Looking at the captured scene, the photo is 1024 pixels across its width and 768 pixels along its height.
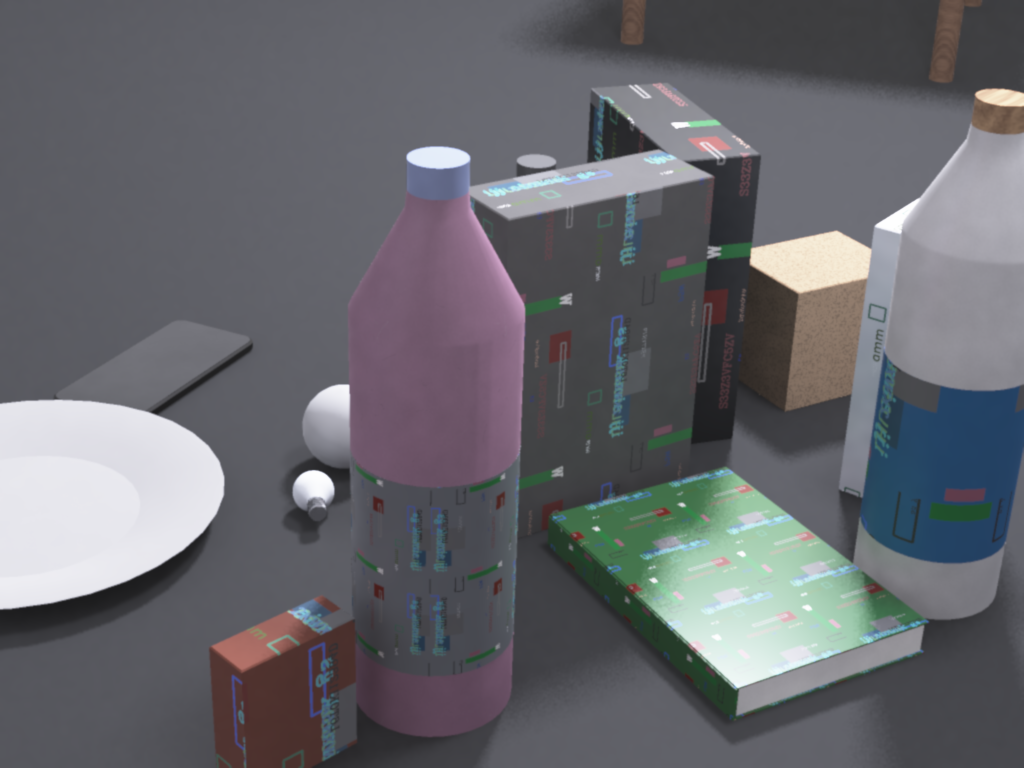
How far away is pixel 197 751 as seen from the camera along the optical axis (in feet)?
2.949

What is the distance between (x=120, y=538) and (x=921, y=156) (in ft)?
3.380

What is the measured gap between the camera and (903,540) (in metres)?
1.013

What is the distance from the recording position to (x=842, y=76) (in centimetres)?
202.6

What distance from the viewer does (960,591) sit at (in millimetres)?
1020

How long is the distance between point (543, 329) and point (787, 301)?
26.7 centimetres

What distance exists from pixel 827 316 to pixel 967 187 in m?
0.318

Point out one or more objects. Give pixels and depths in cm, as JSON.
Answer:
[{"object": "book", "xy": [735, 590], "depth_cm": 100.9}, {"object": "bulb", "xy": [313, 494], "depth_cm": 109.7}]

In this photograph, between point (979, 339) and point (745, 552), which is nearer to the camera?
point (979, 339)

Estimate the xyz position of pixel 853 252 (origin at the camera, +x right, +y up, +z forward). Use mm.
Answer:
(257, 99, 1286)

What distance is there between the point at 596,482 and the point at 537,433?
69 millimetres

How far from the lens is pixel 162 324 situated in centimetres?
136.2

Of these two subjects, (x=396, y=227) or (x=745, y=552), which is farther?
(x=745, y=552)

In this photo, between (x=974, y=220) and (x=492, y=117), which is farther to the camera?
(x=492, y=117)

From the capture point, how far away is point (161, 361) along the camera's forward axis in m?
1.285

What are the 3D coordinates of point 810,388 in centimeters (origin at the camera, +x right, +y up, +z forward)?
(22.1, -0.3, 126.3)

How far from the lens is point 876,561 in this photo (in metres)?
1.034

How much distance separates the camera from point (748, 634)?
0.970 meters
